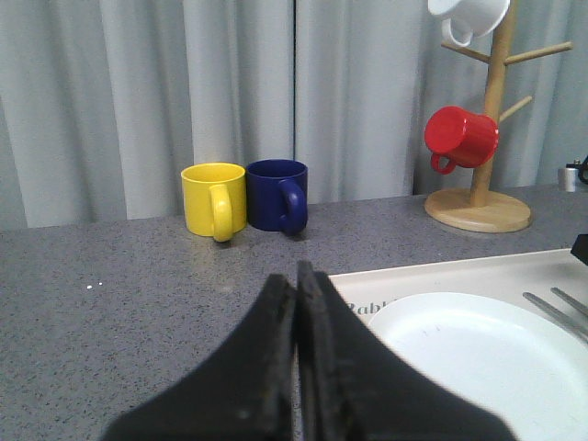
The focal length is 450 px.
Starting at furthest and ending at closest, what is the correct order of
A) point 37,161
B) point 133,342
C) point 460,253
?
point 37,161, point 460,253, point 133,342

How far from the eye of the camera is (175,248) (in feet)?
1.941

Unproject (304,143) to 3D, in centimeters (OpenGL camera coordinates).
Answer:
(1.5, 8.6, -68.6)

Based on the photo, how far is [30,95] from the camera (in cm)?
60.2

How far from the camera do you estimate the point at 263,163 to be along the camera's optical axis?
68.6cm

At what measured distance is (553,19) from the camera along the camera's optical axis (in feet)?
2.293

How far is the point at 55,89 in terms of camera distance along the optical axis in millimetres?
615

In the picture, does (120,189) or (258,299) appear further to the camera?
(120,189)

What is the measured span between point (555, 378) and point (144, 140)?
1.836ft

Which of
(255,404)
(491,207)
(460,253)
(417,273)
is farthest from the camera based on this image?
(491,207)

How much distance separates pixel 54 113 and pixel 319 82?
1.217ft

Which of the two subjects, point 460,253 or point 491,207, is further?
point 491,207

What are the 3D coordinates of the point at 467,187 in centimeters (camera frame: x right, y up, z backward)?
(29.2, 2.1, -76.6)

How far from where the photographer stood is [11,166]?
64.0 centimetres

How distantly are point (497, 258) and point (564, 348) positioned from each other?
164 millimetres

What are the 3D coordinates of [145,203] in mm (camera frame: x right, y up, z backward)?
(-225, -5, -680)

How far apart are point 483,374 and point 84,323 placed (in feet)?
1.207

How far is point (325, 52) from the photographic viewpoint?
0.651 meters

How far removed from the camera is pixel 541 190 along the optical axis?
78.2cm

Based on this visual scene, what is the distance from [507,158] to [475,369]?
515 millimetres

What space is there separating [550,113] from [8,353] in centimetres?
83.2

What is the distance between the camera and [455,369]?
1.232ft

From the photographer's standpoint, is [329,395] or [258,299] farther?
[258,299]
